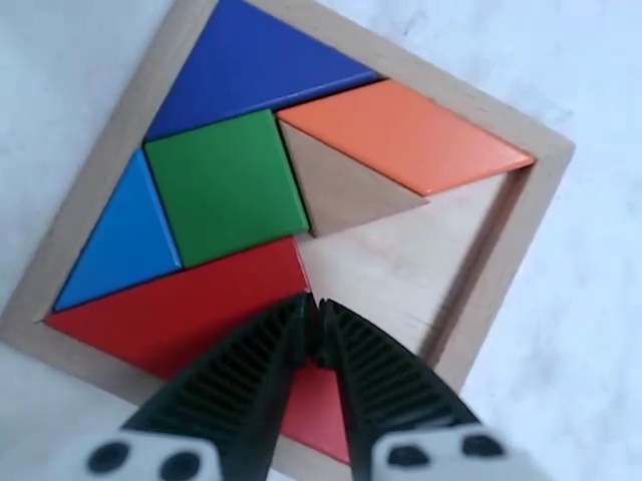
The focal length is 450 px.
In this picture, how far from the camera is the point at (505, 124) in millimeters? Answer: 144
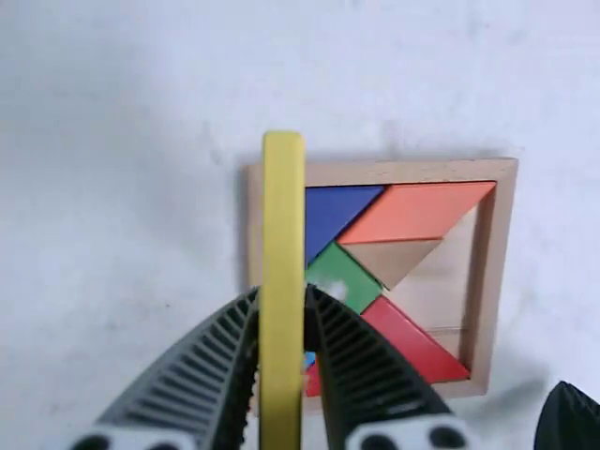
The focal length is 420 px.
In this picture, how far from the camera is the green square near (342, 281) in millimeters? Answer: 199
